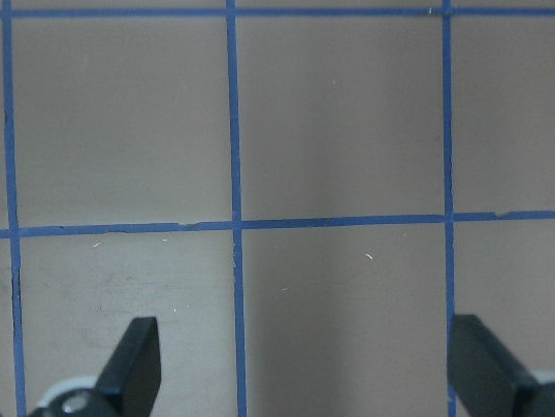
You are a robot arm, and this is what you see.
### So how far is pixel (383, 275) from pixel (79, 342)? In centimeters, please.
34.3

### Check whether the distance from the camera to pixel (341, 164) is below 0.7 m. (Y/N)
Y

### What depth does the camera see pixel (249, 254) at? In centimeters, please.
53.4

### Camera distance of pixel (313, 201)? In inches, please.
21.2

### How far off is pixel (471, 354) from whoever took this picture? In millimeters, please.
127

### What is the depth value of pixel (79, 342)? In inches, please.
20.5

